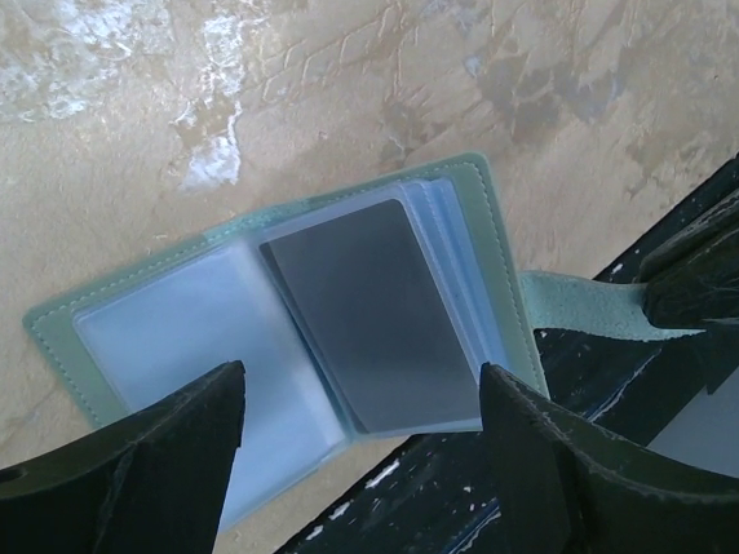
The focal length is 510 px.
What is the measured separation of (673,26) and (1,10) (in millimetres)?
279

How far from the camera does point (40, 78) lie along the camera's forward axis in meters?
0.15

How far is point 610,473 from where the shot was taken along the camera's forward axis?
0.07 meters

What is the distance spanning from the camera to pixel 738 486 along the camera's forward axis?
0.201 feet

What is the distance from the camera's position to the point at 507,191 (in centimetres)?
22.2

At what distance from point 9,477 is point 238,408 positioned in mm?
71

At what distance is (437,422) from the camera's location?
18.3cm

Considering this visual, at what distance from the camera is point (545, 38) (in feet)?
0.71

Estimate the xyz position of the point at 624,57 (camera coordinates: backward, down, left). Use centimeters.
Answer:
(-23.8, -10.5, -12.2)

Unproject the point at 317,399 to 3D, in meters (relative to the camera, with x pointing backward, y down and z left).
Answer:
(-0.190, 0.046, 0.020)

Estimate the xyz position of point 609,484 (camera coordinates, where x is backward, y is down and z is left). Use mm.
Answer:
(-64, 28, -32)

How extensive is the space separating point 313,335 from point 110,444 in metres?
0.10

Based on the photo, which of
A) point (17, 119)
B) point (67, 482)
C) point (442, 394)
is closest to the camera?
point (67, 482)

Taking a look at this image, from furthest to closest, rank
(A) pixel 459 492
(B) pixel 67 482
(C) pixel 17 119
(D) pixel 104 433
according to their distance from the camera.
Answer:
(A) pixel 459 492
(C) pixel 17 119
(D) pixel 104 433
(B) pixel 67 482

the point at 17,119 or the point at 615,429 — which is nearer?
the point at 17,119

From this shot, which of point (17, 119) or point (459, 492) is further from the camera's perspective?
point (459, 492)

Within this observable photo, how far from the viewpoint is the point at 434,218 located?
151 mm

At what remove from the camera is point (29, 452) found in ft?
0.53

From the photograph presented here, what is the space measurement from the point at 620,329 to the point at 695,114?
0.20m

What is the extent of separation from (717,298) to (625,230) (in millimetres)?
157

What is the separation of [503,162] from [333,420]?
0.13 m

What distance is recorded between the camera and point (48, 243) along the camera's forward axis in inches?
6.07

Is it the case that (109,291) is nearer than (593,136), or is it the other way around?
(109,291)
